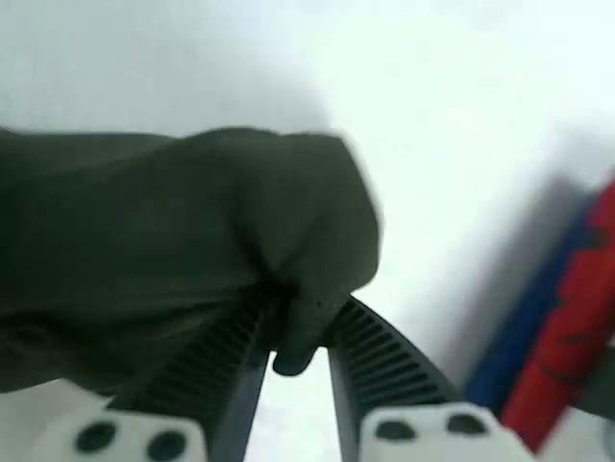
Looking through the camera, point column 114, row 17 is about 145 millimetres away.
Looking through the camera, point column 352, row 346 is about 105 millimetres away.
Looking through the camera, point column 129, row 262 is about 148 millimetres away.
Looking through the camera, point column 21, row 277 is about 148 millimetres away.
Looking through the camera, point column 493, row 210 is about 163 millimetres away.
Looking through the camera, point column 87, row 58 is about 149 millimetres away.
